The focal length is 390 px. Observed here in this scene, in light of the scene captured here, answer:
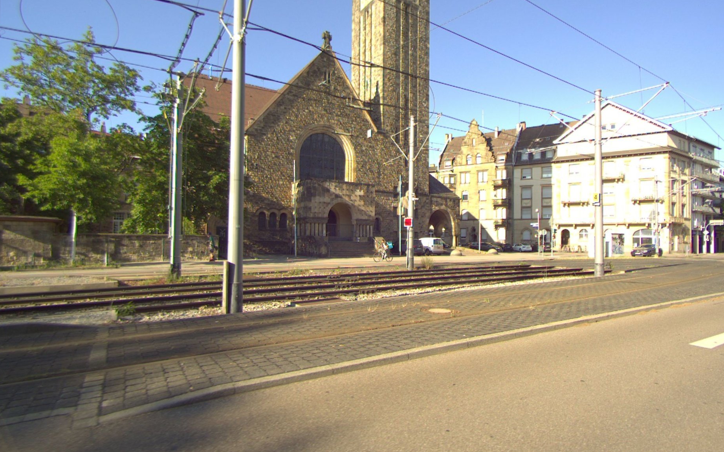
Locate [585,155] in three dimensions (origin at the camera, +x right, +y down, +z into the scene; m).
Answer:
(38.06, -11.51, 65.04)

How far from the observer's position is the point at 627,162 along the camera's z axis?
6224 centimetres

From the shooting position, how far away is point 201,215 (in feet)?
91.7

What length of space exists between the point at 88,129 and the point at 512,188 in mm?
65244

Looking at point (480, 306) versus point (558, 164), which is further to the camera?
point (558, 164)

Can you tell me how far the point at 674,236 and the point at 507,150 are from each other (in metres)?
29.9

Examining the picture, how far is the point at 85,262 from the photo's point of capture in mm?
20618

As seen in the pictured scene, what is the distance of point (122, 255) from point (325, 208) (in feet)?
54.1

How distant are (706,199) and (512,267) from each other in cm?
7643

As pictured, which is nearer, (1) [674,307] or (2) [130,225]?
(1) [674,307]

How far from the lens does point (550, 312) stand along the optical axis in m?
7.15

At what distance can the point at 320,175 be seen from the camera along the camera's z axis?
132 feet

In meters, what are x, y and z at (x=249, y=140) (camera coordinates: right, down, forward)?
(-10.29, -7.56, 35.76)

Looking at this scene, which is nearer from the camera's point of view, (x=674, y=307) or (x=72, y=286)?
(x=674, y=307)

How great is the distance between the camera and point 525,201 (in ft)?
232

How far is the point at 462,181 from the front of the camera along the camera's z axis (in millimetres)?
77123

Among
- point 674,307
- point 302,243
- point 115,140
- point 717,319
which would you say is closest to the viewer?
point 717,319

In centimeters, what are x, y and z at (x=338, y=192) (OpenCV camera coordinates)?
(-221, -310, 3659)

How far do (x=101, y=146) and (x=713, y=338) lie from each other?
27700 mm

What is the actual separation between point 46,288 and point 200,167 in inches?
717

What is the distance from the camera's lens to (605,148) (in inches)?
2524

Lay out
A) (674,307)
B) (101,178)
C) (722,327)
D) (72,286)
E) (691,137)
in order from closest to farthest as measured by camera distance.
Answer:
(722,327) < (674,307) < (72,286) < (101,178) < (691,137)

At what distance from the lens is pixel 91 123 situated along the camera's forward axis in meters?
23.3
